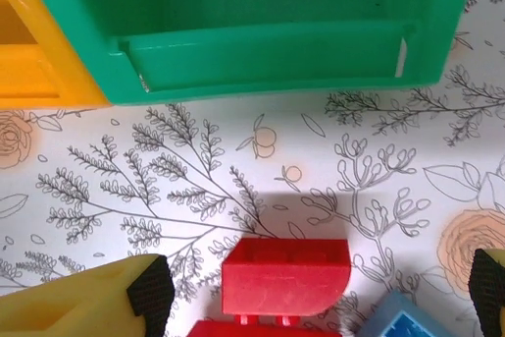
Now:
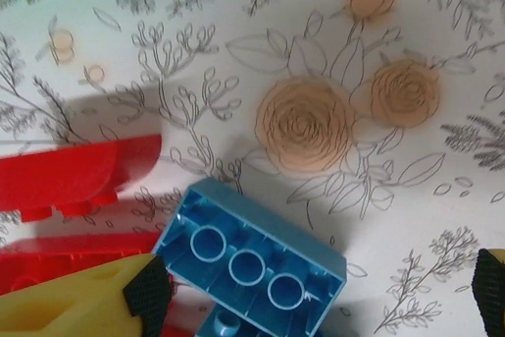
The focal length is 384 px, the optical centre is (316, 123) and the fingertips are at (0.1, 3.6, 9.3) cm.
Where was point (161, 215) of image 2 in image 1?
[333, 314]
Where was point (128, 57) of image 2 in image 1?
[328, 164]
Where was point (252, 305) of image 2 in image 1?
out of view
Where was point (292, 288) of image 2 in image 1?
out of view
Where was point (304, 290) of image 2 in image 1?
out of view
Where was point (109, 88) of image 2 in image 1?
[304, 188]
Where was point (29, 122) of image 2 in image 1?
[219, 207]
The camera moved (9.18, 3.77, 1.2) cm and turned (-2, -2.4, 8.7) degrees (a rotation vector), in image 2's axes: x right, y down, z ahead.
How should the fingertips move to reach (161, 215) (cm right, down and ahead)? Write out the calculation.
Match in image 1: (333, 314)
Lens distortion: small
Without the rotation = (333, 314) rotated by (2, 2.4, -8.7) degrees = (376, 292)
Disparity in x = 376 − 161 = 215 px
Pixels from centre = 376 − 316 = 60 px
Depth = (focal length × move right − pixels from centre × move ahead) / disparity = (384 × 9.18 − 60 × 1.2) / 215 = (3525.12 − 72) / 215 = 3453.12 / 215 = 16.1 cm
Right of the camera = (x − centre x) × depth / focal length = (161 − 316) × 16.1 / 384 = -6.5 cm
Down from the camera = (y − centre y) × depth / focal length = (215 − 123) × 16.1 / 384 = 3.9 cm
From the fingertips = (right, down, depth) − fingertips = (-6.5, 3.9, 16.1) − (0.1, 3.6, 9.3) = (-6.6, 0.3, 6.8) cm
Between the fingers? no
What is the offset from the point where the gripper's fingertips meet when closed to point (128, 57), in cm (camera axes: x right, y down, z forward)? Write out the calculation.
Match in image 1: (328, 164)
Lens distortion: small
Without the rotation = (328, 164) rotated by (2, 2.4, -8.7) degrees = (349, 147)
Disparity in x = 349 − 128 = 221 px
Pixels from centre = 349 − 316 = 33 px
Depth = (focal length × move right − pixels from centre × move ahead) / disparity = (384 × 9.18 − 33 × 1.2) / 221 = (3525.12 − 39.6) / 221 = 3485.52 / 221 = 15.8 cm
Right of the camera = (x − centre x) × depth / focal length = (128 − 316) × 15.8 / 384 = -7.7 cm
Down from the camera = (y − centre y) × depth / focal length = (57 − 123) × 15.8 / 384 = -2.7 cm
From the fingertips = (right, down, depth) − fingertips = (-7.7, -2.7, 15.8) − (0.1, 3.6, 9.3) = (-7.8, -6.3, 6.5) cm
Between the fingers? no
